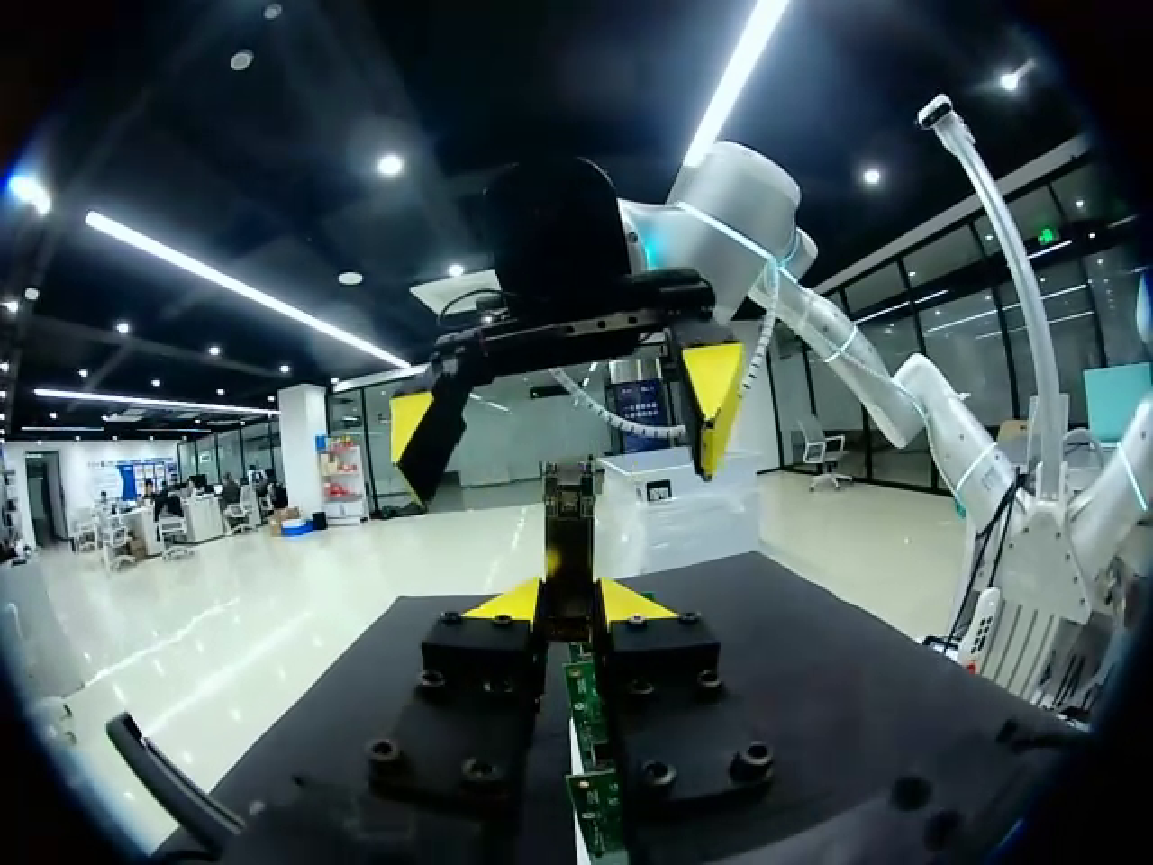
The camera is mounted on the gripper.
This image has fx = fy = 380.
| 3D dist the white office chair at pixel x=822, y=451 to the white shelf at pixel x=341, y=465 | 6.808 metres. |
